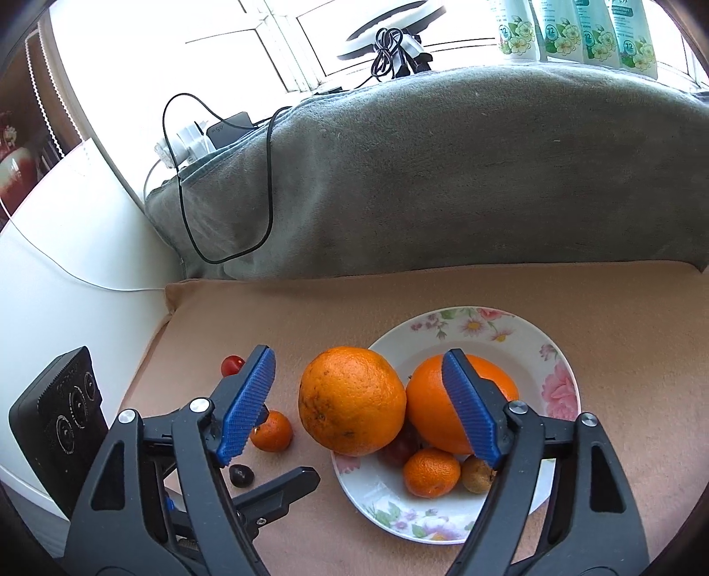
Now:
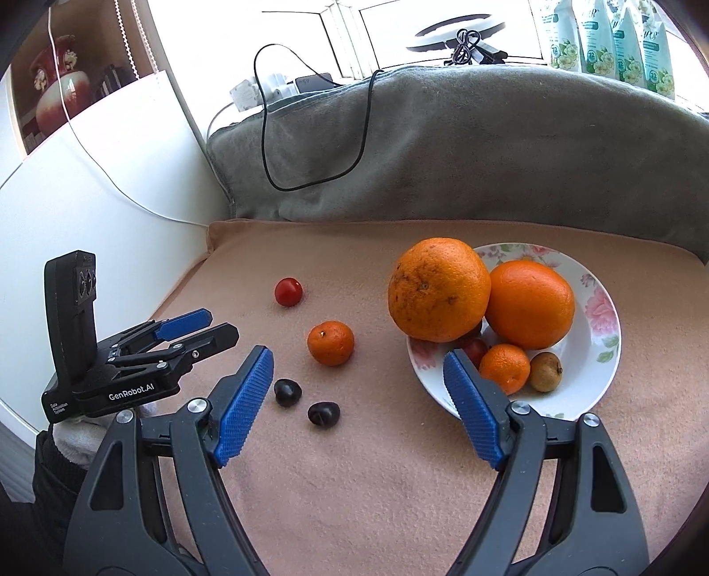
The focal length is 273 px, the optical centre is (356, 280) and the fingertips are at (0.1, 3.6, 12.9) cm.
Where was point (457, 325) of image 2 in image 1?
[364, 450]
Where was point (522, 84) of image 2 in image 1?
[450, 100]
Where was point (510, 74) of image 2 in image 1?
[432, 88]
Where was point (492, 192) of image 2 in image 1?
[429, 242]
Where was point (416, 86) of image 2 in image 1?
[314, 129]
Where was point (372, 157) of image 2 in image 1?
[289, 217]
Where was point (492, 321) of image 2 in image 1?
[415, 427]
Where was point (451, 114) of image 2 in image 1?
[358, 161]
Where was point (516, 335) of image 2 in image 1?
[441, 442]
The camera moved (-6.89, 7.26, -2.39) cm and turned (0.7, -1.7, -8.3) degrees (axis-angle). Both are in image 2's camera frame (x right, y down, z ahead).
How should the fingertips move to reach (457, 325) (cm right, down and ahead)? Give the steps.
In image 1: (364, 450)
Lens distortion: too large to triangulate
Estimated depth ≈ 16.0 cm
Right of the camera ≈ 6.3 cm
Down from the camera ≈ 2.8 cm
Offset = (right, down, depth) - fingertips = (6.3, 2.8, 16.0) - (0.1, 3.6, 12.9) = (6.2, -0.8, 3.1) cm
Would the fingertips close on that exact spot? no
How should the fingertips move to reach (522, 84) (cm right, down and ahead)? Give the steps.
In image 1: (450, 100)
Lens distortion: too large to triangulate
Estimated depth ≈ 16.3 cm
Right of the camera ≈ 15.0 cm
Down from the camera ≈ -17.6 cm
Offset = (right, down, depth) - fingertips = (15.0, -17.6, 16.3) - (0.1, 3.6, 12.9) = (14.9, -21.2, 3.4) cm
Would the fingertips close on that exact spot? no
